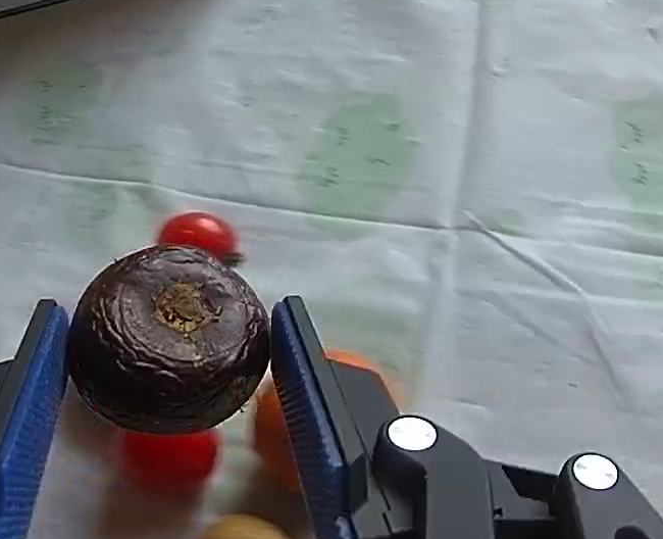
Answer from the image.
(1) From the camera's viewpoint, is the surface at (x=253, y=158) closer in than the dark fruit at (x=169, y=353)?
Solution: No
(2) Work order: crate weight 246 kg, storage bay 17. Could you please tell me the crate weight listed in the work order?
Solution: It is 246 kg.
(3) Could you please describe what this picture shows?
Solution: A gripper with blue-lined jaws is holding a dark, wrinkled, round fruit above a pale cloth with green patches, with red and orange round items lying below.
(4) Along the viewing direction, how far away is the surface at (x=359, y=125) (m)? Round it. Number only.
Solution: 0.25
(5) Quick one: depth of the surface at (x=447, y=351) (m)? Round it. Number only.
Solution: 0.19
